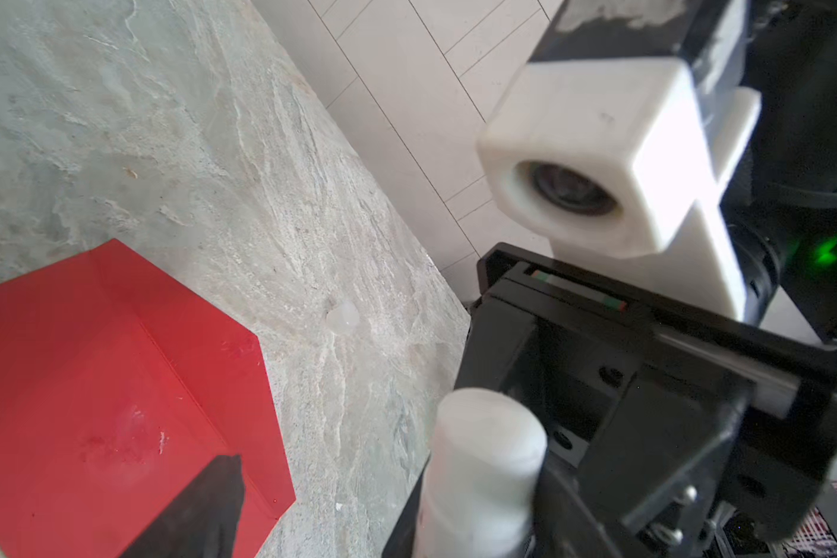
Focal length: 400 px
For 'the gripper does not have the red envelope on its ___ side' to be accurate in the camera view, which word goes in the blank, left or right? right
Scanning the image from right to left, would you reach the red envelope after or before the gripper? after
